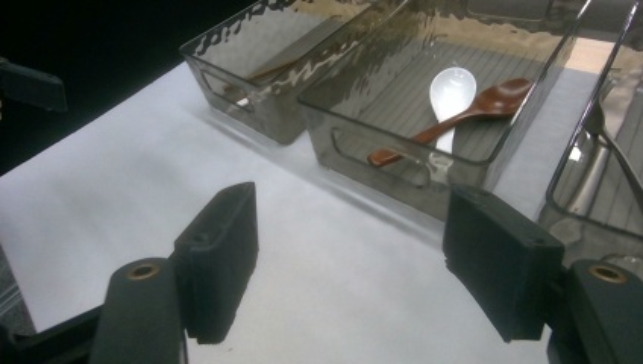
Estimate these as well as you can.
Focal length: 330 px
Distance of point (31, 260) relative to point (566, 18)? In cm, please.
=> 57.8 cm
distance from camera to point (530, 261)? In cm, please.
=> 6.6 cm
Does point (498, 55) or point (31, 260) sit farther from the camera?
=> Point (498, 55)
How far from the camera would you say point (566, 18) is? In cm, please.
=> 32.9 cm
